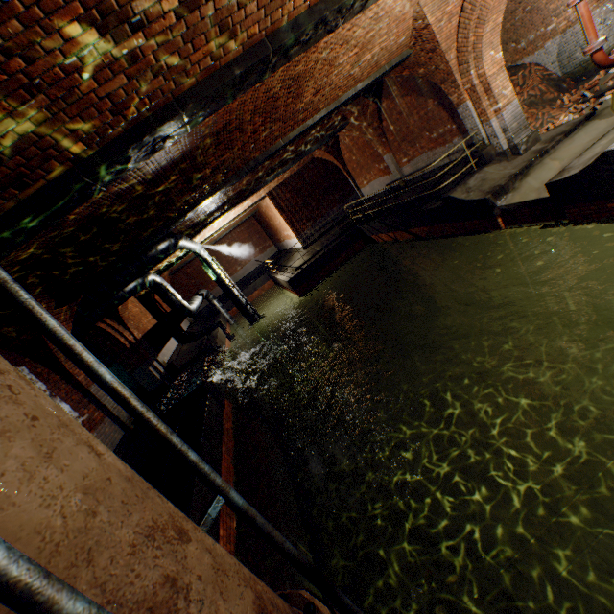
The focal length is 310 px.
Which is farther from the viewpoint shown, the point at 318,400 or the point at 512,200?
the point at 318,400

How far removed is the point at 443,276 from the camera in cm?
1327

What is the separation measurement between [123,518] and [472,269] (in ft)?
40.5

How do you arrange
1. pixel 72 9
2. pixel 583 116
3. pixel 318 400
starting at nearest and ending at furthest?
1. pixel 72 9
2. pixel 583 116
3. pixel 318 400

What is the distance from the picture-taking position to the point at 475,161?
1013 cm

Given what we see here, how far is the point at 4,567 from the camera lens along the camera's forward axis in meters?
0.82

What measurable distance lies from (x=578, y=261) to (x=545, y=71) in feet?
30.2

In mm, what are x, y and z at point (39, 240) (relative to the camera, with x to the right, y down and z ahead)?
(-4273, -1066, 4910)

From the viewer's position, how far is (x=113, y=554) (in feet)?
4.06

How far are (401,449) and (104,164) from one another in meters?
10.6

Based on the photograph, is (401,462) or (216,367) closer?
(401,462)

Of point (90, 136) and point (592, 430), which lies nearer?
point (90, 136)

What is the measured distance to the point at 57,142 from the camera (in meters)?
2.86

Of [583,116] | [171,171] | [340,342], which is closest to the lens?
[171,171]

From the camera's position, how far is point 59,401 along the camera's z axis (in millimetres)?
7340

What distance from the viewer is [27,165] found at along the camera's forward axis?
2.86 meters

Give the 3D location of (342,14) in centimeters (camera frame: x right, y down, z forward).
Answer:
(45, -367, 386)

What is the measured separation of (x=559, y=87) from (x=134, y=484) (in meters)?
17.1

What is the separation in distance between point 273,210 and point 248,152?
37.4 ft

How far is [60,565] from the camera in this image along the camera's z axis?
3.63ft

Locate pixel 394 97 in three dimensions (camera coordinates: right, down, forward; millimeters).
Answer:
(3449, -8236, 12062)

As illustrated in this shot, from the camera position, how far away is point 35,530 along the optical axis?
3.59ft

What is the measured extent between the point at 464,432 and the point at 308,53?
33.5 ft
